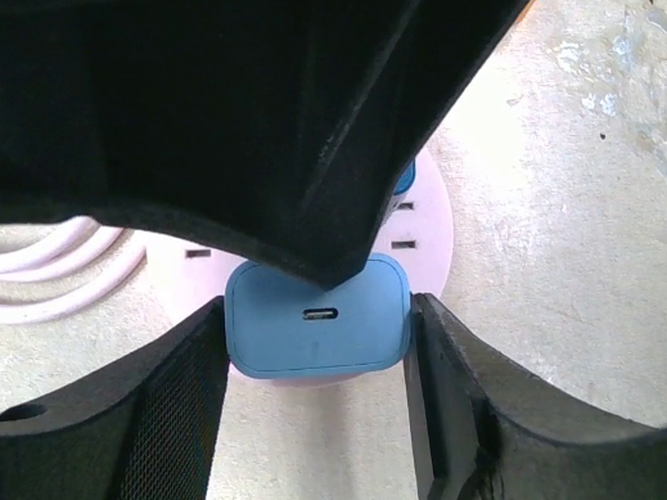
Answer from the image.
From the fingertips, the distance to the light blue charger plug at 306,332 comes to 2.3 centimeters.
